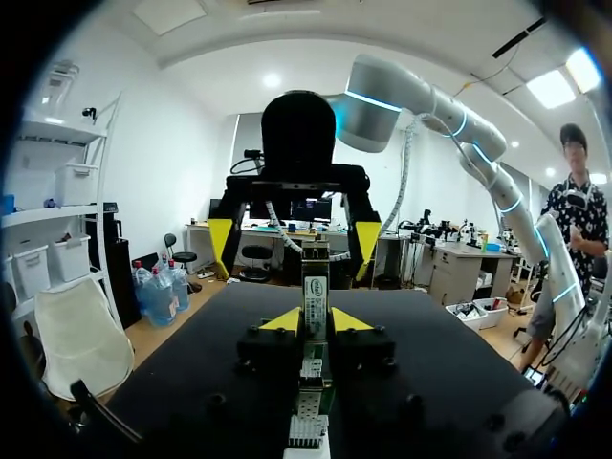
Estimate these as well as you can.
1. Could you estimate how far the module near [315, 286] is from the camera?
It's about 10 centimetres away.
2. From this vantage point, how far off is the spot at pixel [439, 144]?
The camera is 266 centimetres from the spot at pixel [439, 144].
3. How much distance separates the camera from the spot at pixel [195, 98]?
It's about 197 centimetres away.
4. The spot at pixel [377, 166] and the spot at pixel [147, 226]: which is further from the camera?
The spot at pixel [377, 166] is the more distant one.
